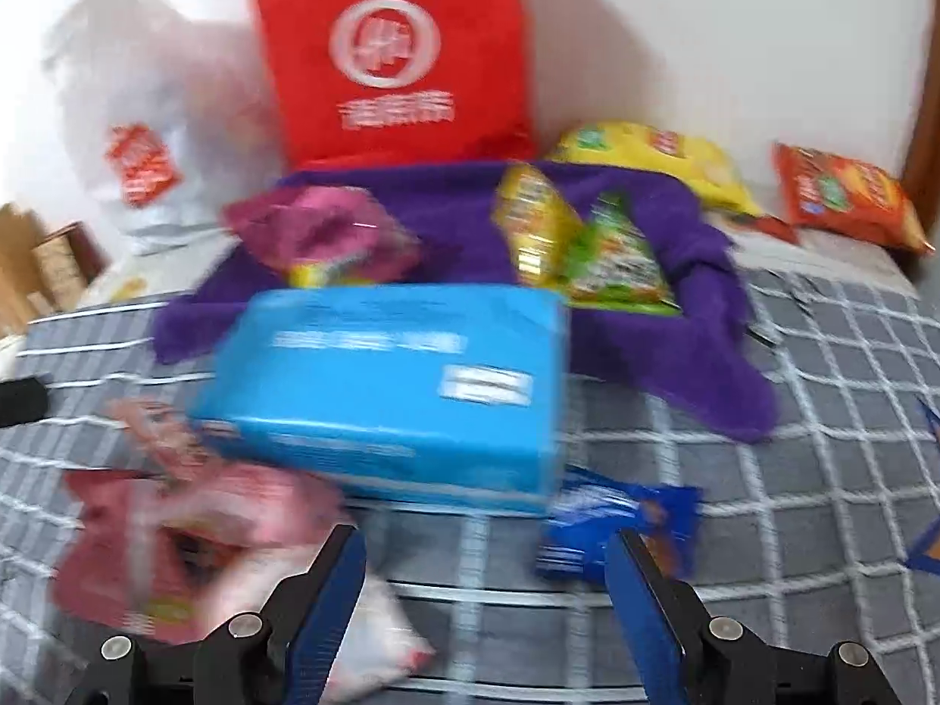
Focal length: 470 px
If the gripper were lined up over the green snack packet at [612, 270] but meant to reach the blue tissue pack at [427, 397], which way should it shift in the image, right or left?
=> left
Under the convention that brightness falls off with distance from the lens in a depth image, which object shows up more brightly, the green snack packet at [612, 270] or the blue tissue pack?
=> the blue tissue pack
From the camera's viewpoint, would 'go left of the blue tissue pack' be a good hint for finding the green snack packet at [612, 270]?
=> no
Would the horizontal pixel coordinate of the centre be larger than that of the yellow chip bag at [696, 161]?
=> no
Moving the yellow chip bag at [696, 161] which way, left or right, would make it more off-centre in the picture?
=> right
